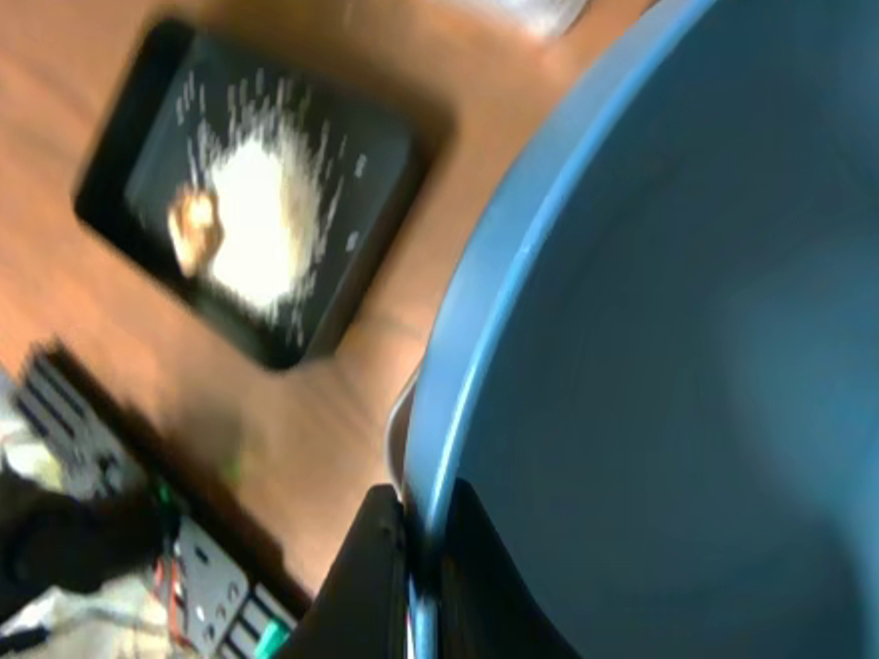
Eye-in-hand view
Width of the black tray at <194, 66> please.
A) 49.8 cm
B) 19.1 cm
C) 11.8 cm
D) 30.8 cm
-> B
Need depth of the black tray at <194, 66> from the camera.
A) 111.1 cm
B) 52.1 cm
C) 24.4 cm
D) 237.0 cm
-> B
